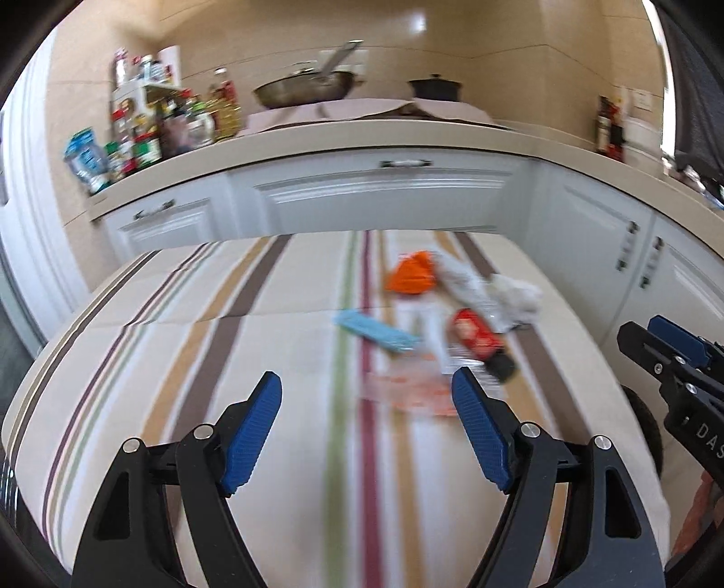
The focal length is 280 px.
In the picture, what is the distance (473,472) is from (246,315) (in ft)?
0.808

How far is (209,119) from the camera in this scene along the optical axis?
1.831 feet

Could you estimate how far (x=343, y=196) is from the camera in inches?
23.24

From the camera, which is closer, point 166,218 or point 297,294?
point 297,294

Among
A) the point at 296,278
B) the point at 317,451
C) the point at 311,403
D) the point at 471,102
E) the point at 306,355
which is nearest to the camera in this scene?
the point at 317,451

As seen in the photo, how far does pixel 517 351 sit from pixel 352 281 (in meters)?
0.190

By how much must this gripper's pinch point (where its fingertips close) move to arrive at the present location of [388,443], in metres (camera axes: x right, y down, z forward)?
(0.014, 0.053, 0.028)

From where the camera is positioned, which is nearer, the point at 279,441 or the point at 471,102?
the point at 279,441

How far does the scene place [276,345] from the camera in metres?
0.232

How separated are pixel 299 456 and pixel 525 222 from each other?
0.859 meters

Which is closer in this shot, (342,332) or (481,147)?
(342,332)

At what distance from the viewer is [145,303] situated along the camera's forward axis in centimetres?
30.1

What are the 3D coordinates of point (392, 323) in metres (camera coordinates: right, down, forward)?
(0.024, 0.018, 0.251)

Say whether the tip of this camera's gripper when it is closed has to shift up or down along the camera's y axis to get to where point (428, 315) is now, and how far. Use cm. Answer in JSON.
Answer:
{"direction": "up", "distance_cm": 2.4}

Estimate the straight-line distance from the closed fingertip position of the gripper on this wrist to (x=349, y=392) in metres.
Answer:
0.069

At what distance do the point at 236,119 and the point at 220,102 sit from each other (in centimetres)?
8.4

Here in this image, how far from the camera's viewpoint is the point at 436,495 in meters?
0.128

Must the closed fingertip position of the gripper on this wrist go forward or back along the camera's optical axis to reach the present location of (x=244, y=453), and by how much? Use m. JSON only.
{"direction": "back", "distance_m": 0.058}

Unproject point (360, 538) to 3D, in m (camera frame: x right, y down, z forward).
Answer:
(-0.003, 0.126, 0.109)

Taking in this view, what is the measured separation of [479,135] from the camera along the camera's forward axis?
0.535 metres

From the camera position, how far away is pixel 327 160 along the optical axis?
0.531 metres

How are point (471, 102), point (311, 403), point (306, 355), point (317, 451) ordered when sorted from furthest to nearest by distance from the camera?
point (471, 102) > point (306, 355) > point (311, 403) > point (317, 451)

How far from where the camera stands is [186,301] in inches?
11.67

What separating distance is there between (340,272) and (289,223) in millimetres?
340

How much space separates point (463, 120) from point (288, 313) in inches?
24.59

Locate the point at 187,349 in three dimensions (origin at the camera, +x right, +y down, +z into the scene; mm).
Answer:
(-175, 45, 229)

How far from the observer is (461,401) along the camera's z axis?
0.343ft
